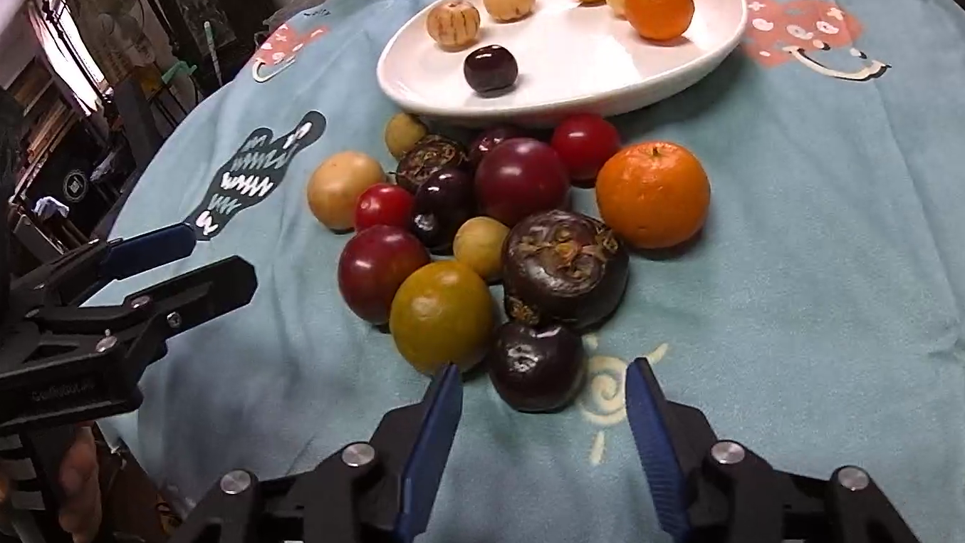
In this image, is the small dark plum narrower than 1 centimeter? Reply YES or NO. NO
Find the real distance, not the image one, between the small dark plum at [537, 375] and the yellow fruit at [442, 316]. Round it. 4 centimeters
